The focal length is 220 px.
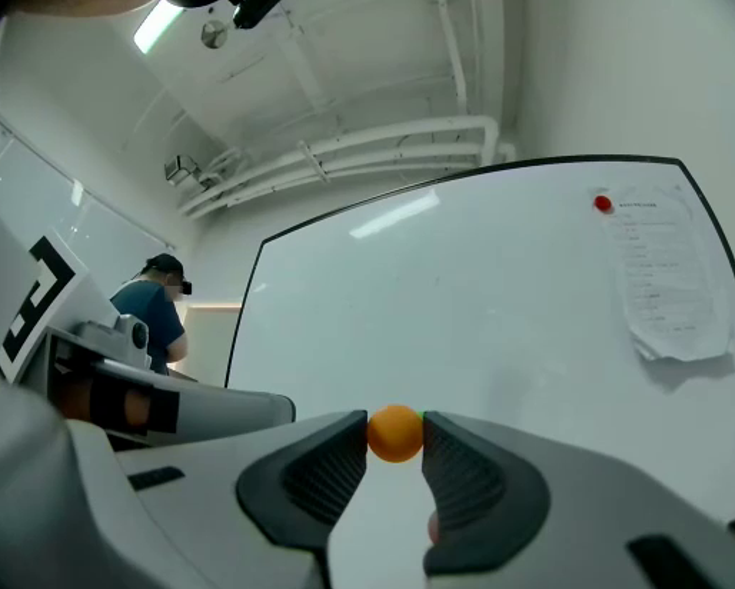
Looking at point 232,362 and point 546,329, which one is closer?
point 546,329

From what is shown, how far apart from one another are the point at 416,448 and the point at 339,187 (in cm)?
204.1

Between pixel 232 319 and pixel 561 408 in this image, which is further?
pixel 232 319

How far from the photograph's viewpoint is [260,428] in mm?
103

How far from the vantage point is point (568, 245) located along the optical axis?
240mm

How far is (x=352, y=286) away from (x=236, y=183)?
2186 mm

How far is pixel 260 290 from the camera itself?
634 mm

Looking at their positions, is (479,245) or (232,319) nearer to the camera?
(479,245)

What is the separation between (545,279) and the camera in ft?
0.81

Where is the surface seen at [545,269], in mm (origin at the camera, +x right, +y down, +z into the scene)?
(253, -40, 251)

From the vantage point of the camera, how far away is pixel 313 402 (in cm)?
38.1

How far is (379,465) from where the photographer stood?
273mm

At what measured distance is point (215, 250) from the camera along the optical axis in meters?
2.34

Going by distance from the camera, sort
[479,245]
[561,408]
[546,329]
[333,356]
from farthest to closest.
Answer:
[333,356]
[479,245]
[546,329]
[561,408]

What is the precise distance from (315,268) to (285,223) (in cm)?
168.5

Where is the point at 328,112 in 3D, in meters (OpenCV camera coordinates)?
(-0.428, -1.809, 1.822)

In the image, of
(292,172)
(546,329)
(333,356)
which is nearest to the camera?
(546,329)

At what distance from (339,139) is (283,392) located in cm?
163.9

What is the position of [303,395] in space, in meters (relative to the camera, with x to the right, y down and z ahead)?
(-0.130, 0.198, 0.401)

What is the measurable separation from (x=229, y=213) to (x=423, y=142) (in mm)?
2422

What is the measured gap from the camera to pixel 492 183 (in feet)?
1.14

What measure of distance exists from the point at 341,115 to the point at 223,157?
1.36m

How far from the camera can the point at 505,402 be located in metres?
0.22
